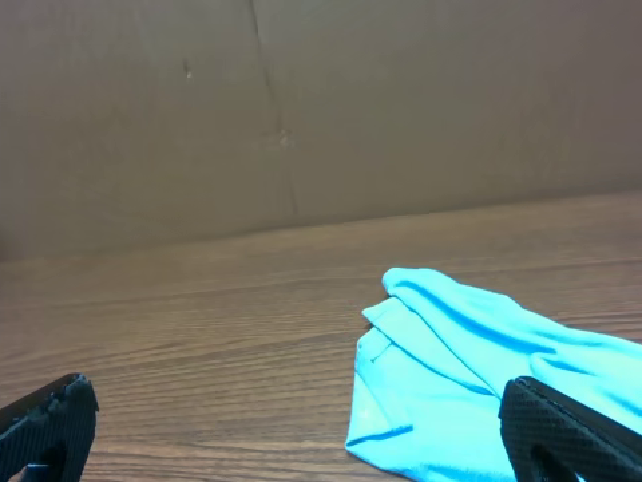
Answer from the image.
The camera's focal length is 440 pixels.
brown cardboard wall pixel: [274, 106]
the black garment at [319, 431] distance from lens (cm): No black garment in view
